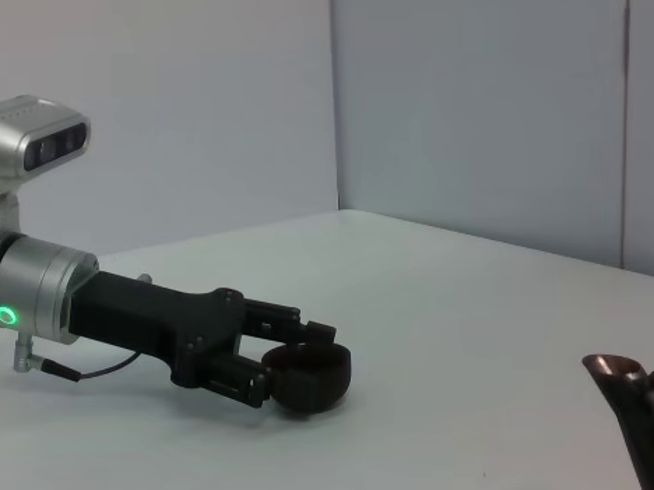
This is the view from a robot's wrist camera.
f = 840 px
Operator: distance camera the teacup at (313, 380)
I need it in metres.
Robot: 0.463 m
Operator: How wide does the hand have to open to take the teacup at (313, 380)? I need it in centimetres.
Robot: 4.5 cm
